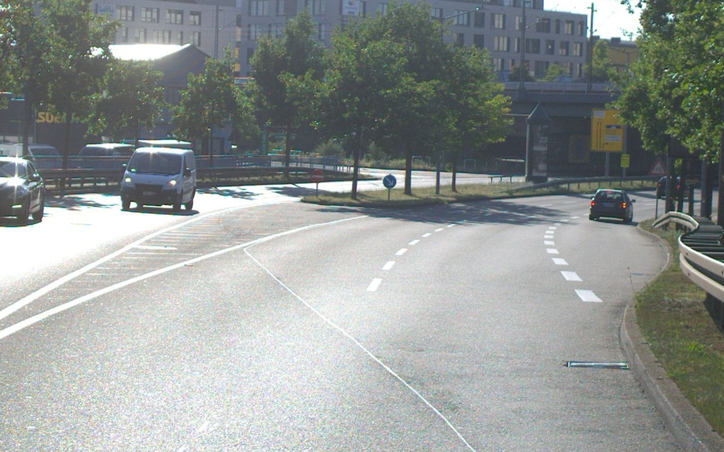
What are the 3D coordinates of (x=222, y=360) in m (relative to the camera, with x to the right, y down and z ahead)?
(-1.12, 1.08, 14.74)

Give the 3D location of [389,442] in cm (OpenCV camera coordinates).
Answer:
(16, 123, 1052)

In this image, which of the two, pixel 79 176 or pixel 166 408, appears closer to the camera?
pixel 166 408

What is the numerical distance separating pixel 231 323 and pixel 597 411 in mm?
6419

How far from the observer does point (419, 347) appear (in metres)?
16.7

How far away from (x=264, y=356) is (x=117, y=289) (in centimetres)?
749

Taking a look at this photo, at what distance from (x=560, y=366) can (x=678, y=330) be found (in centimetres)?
256

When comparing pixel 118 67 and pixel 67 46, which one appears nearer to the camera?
pixel 67 46

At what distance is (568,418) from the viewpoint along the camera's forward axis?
11867mm

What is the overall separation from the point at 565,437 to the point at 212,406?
2.33 m

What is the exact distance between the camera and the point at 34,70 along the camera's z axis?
59630mm

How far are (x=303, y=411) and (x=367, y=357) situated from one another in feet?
12.7

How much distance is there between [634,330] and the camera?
782 inches

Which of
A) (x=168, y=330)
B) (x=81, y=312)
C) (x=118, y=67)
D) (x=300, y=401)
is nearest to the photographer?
(x=300, y=401)

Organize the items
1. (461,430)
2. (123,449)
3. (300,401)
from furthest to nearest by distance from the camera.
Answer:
(300,401) > (461,430) > (123,449)

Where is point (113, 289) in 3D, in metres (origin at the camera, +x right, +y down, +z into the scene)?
(-3.02, 0.77, 22.23)

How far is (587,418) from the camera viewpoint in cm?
1208

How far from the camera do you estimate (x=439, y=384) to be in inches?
539

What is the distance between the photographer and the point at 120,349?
1510 cm

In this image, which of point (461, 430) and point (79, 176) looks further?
point (79, 176)

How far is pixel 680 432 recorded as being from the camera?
37.9 ft

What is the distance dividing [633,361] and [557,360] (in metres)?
0.69

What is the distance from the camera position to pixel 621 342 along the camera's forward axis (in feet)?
59.5
